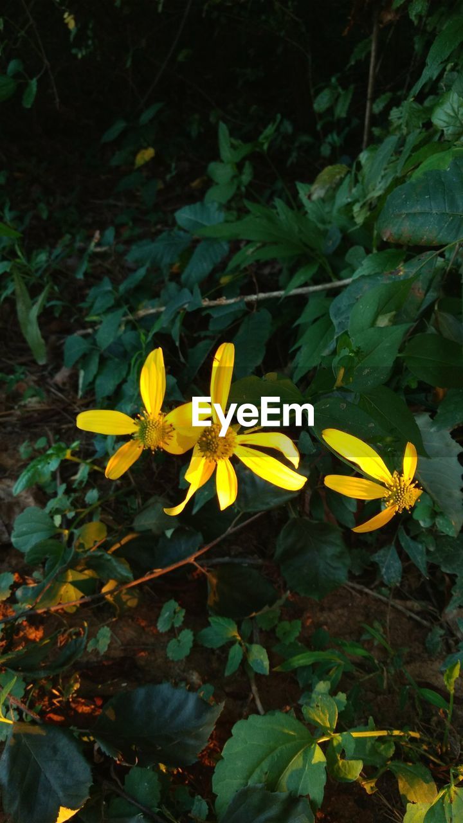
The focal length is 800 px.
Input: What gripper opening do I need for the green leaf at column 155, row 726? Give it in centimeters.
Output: Roughly 2.5 cm.
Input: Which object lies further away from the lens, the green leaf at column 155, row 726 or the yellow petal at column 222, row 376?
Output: The green leaf sits farther back.
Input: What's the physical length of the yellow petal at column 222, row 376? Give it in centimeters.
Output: Somewhere around 2.2 cm.
